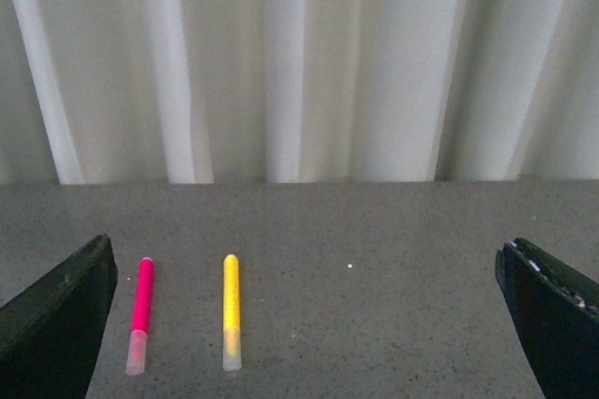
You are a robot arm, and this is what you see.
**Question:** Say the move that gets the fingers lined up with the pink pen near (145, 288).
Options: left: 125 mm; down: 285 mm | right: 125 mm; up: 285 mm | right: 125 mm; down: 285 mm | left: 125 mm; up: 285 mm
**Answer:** left: 125 mm; down: 285 mm

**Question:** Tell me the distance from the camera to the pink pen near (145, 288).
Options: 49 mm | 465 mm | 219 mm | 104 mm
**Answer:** 465 mm

